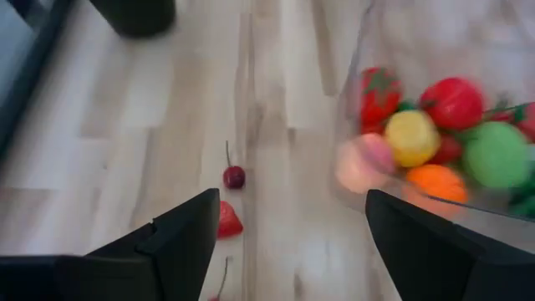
**Question:** Will the fingertips stop short of the small red strawberry at (231, 227) if the gripper is pushed forward 0.053 m?
**Answer:** Yep.

**Question:** Does the cherry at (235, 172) appear to the right of the jaws?
**Answer:** Nope.

**Question:** quick one: does the small red strawberry at (231, 227) have to move left or right to line up with the gripper?
**Answer:** Right.

**Question:** Considering only up and down in the image, which one takes the gripper away from the small red strawberry at (231, 227)?
**Answer:** Up.

**Question:** As the frame is displayed, does the cherry sit down or up from the small red strawberry at (231, 227)?
**Answer:** Up.

